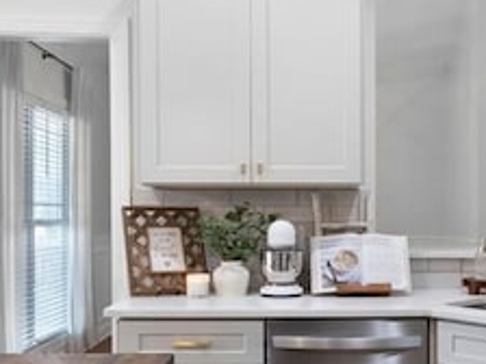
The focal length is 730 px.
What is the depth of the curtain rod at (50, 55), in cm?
518.0
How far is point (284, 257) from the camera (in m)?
3.143
